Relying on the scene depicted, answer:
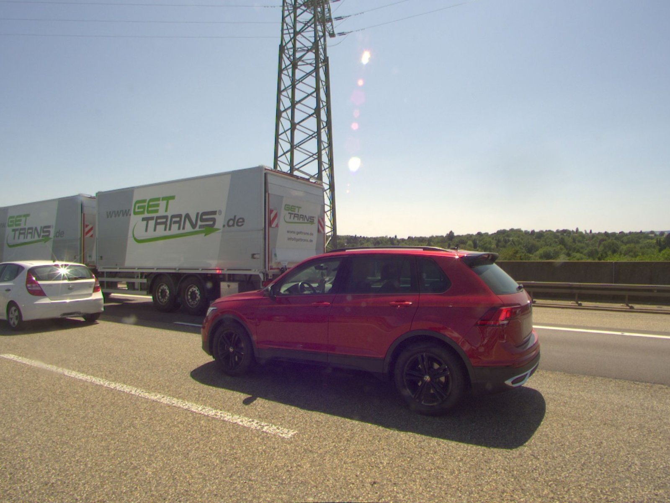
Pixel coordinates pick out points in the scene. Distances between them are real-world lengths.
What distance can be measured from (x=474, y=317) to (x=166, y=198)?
10334 mm

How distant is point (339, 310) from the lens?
177 inches

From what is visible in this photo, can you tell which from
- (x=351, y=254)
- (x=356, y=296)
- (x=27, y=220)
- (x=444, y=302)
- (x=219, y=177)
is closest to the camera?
(x=444, y=302)

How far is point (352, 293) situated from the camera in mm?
4570

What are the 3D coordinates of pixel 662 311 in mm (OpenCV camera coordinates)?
(9314, 1640, 11640)

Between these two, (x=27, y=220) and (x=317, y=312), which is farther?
(x=27, y=220)

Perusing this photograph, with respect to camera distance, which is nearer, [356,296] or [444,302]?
[444,302]

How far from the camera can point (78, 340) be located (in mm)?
7733

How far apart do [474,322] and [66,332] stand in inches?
332

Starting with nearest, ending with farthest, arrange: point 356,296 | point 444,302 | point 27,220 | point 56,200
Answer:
point 444,302, point 356,296, point 56,200, point 27,220

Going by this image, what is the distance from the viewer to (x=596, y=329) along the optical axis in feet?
29.8

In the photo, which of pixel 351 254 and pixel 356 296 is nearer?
pixel 356 296

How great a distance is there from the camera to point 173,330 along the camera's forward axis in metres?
8.91

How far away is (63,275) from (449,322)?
34.7 ft

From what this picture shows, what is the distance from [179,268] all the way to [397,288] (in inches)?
339

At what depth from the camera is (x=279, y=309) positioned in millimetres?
4986

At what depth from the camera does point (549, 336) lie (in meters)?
8.32

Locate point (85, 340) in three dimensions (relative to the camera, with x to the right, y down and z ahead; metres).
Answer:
(-4.67, 1.61, 7.68)

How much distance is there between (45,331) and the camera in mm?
8704

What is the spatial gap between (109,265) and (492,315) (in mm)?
12858

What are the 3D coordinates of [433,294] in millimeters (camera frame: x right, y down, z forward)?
(973, 413, 4055)

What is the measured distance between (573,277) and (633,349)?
304 inches

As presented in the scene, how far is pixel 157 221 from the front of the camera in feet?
39.6
